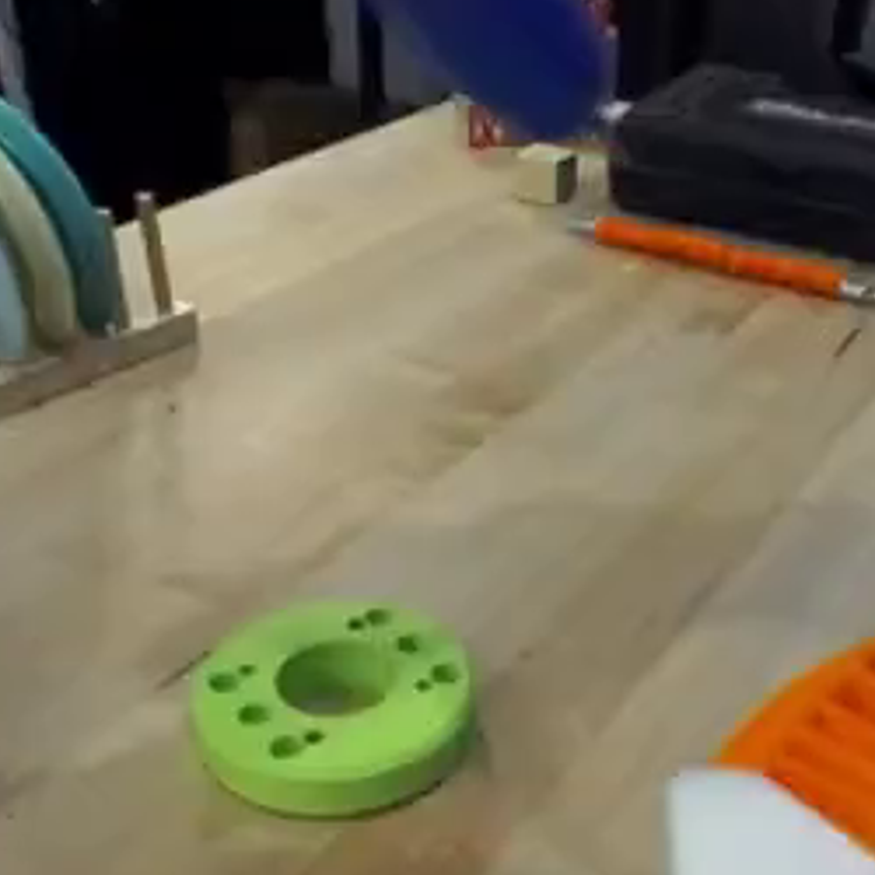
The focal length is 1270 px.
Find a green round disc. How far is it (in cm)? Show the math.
Position in the image: (330, 684)
Edge pixels: (194, 710), (470, 710)
Apparent size = 470 − 194 = 276 px
True size ≈ 8.5 cm
Distance = focal length × true size ÷ apparent size = 1270 × 8.5 ÷ 276 = 39.1 cm
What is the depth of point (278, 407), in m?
0.59
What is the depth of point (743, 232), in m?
0.80
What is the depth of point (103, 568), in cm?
48.1
